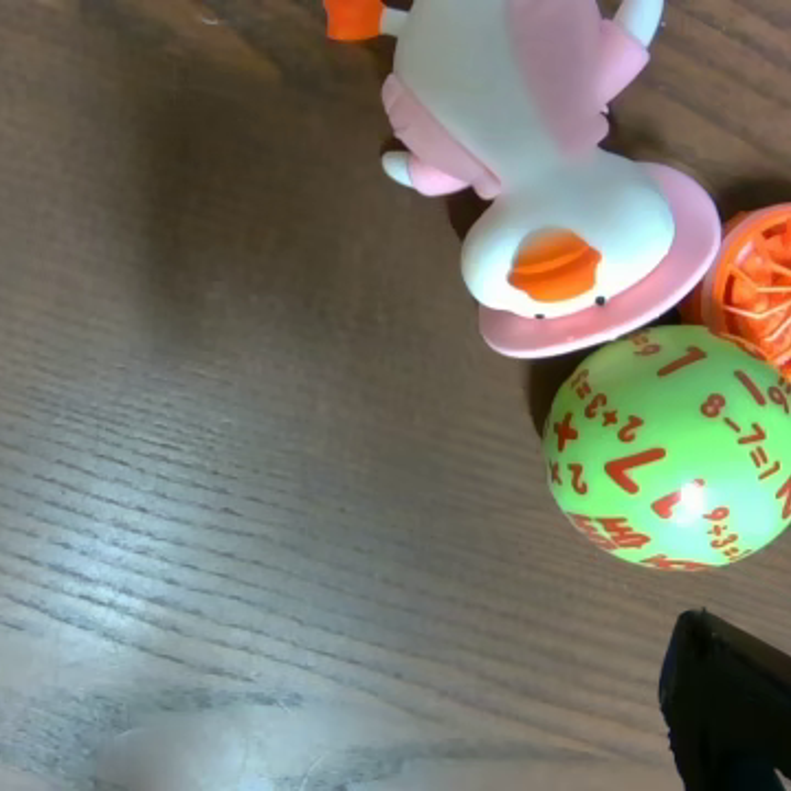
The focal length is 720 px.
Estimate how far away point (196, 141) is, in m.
0.20
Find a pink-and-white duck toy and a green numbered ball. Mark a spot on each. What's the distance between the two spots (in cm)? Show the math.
Pink-and-white duck toy: at (594, 238), depth ~ 16.7 cm
Green numbered ball: at (675, 431), depth ~ 16.6 cm
Offset in the image plane ~ 4.9 cm
Depth offset = 16.7 - 16.6 = 0.1 cm
Straight-line distance = sqrt(offset in the image plane**2 + depth offset**2) = sqrt(4.9**2 + 0.1**2) = 4.9 cm
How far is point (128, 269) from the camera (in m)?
0.21
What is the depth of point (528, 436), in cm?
22.5
